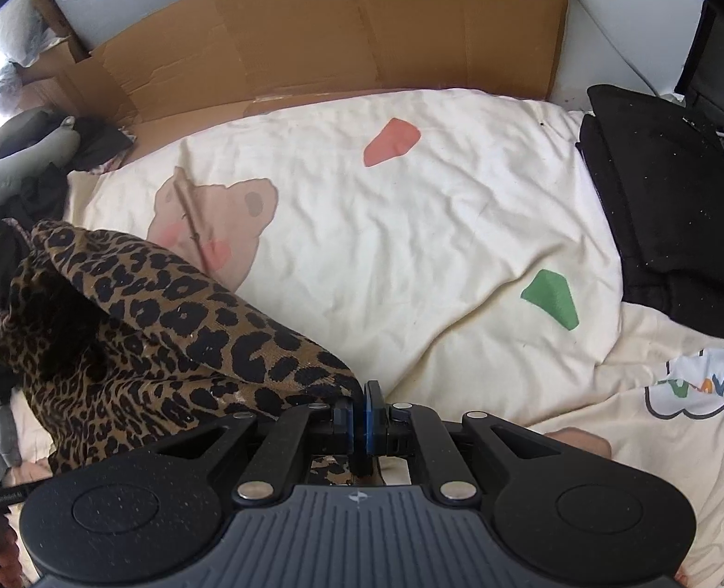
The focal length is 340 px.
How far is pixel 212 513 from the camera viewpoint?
4.5 centimetres

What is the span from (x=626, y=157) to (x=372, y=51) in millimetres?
328

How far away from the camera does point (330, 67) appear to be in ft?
1.317

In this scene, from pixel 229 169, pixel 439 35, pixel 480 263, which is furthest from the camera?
pixel 229 169

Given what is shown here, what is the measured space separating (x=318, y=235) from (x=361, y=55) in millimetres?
267

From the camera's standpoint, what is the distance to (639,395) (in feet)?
0.632

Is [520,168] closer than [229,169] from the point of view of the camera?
Yes

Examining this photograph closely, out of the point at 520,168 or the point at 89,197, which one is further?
the point at 89,197

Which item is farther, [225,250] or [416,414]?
[225,250]

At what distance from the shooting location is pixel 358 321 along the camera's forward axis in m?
0.277

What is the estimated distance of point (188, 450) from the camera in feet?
0.231

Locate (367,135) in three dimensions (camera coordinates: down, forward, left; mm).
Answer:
(-183, 365, -6)

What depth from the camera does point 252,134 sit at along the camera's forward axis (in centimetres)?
40.9

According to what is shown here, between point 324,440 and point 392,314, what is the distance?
0.616 feet

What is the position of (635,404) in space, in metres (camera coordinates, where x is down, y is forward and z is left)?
(0.083, 0.191, -0.214)

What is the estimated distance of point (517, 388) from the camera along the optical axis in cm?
22.3

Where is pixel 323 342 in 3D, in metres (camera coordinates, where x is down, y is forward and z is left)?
(0.039, 0.275, 0.031)

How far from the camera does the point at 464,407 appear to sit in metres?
0.230

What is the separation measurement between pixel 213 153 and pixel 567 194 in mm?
433

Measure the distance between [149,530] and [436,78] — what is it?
490 mm

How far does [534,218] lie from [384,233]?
140 mm

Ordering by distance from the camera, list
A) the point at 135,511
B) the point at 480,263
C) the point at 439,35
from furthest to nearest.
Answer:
the point at 439,35, the point at 480,263, the point at 135,511

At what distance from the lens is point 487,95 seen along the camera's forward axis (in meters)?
0.336
